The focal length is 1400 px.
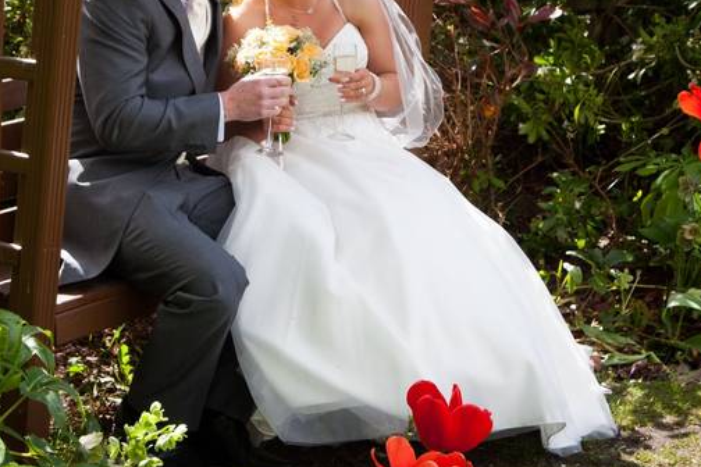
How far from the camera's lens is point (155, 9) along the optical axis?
3.78 metres

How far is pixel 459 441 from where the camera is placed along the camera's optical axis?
7.64 ft

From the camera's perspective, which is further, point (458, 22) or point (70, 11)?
point (458, 22)

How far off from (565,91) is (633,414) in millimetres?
1615

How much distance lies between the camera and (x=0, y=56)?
3386 mm

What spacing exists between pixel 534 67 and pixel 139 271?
2.53 m

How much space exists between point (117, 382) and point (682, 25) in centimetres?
257

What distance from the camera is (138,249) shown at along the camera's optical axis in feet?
12.2

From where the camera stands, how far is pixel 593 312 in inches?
201

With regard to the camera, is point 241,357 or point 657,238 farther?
point 657,238

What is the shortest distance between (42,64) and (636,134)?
302 cm

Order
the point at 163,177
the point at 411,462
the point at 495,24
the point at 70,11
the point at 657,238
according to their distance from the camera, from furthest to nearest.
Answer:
the point at 495,24
the point at 657,238
the point at 163,177
the point at 70,11
the point at 411,462

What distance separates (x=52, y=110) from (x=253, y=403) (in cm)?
107

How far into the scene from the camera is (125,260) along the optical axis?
3.76 m

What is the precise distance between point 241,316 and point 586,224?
202 centimetres

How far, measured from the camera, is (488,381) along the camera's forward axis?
12.8ft

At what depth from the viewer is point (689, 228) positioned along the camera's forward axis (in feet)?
15.8

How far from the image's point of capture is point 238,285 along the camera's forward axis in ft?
12.3

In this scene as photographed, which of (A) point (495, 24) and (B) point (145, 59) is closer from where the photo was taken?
(B) point (145, 59)

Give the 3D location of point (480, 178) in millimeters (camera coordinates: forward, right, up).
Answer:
(5595, 512, 218)

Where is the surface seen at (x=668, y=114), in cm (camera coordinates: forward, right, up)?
(574, 128, 48)

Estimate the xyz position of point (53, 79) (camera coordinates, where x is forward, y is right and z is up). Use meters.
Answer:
(3.25, -0.70, 0.36)

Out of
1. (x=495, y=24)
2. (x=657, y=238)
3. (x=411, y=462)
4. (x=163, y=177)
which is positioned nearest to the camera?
(x=411, y=462)
